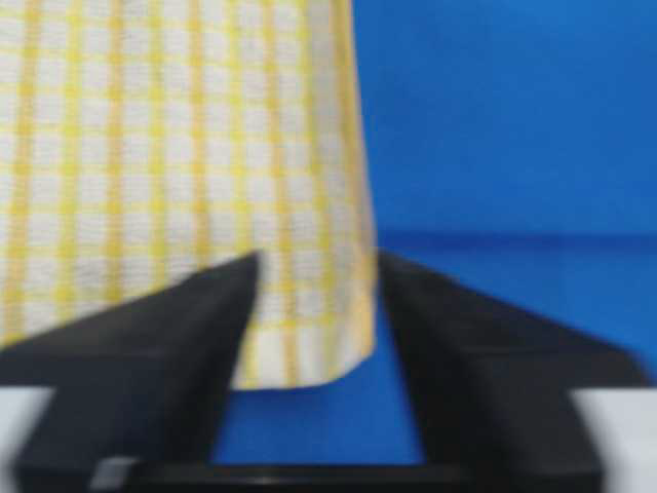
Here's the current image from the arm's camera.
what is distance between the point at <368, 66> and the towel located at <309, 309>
About 0.097 m apart.
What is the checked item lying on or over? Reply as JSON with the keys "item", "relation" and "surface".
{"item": "checked cloth", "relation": "on", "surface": "blue surface"}
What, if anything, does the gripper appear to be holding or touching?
The corner of the cloth is between its dark fingers, but it isn't clear whether they are gripping it.
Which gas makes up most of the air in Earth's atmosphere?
Nitrogen
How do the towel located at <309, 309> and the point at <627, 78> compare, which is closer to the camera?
Should be the towel located at <309, 309>.
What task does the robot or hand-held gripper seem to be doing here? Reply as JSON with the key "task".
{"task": "handling or folding a piece of cloth"}
